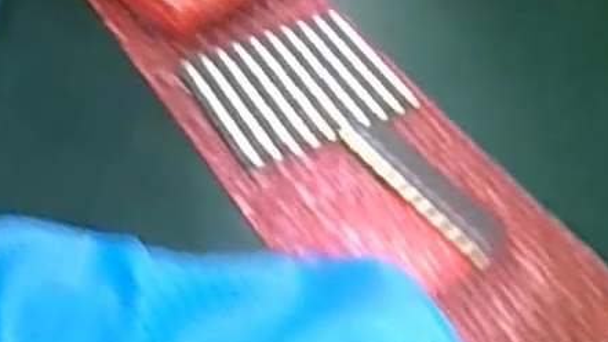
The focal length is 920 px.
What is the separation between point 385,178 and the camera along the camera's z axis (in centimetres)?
42.9

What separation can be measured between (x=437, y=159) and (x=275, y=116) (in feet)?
0.28

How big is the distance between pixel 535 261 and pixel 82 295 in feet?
0.66

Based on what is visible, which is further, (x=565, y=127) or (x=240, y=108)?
(x=565, y=127)

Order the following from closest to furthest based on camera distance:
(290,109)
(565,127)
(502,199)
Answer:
(502,199)
(290,109)
(565,127)

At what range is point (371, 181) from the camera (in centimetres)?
43.0

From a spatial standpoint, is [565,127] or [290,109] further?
[565,127]

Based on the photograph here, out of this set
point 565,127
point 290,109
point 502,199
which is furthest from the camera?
point 565,127

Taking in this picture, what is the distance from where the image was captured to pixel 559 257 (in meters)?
0.40

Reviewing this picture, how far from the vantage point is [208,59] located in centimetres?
48.8

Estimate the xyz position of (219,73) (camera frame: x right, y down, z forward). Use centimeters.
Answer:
(-4.3, -5.1, 48.2)

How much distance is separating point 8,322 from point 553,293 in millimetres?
218

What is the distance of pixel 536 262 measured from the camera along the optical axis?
15.53 inches

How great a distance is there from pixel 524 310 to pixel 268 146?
0.15 meters

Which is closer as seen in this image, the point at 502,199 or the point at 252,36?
the point at 502,199

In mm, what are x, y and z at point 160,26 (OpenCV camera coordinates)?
(-77, -78, 501)

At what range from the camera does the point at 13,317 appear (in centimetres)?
27.9

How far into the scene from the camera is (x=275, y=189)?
0.43m

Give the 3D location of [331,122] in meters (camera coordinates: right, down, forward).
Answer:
(0.014, -0.024, 0.458)

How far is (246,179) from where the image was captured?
430 millimetres

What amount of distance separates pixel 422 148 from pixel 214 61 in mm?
123

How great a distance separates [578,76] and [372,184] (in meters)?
0.21

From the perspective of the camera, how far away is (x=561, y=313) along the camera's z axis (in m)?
0.37
